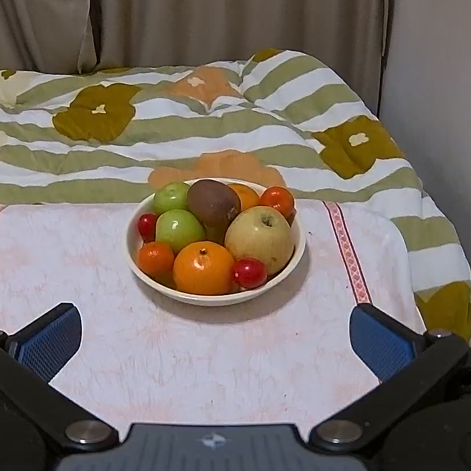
**Question:** How far are the brown kiwi seen at (213, 201) and the puffy striped quilt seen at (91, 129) from each other? Reply in plain English.
**Answer:** The estimated distance from the puffy striped quilt to the brown kiwi is 74.7 cm.

**Question:** What depth does the camera see the puffy striped quilt at? Reply in plain English.
**Answer:** The puffy striped quilt is at a depth of 108.9 cm.

**Question:** Hey, how wide's the big yellowish apple? Reply in plain English.
**Answer:** Measured across, the big yellowish apple comes to 6.8 cm.

**Question:** distance the large orange seen at (203, 268) and the cream bowl seen at (215, 297)
Reply in plain English.
**Answer:** The large orange and the cream bowl sit about 2.9 cm from each other.

**Question:** Between the pale flowered cloth and the brown kiwi, which is further from where the shot was taken? Reply in plain English.
**Answer:** When the brown kiwi and the pale flowered cloth are compared by camera distance, the farther is the brown kiwi.

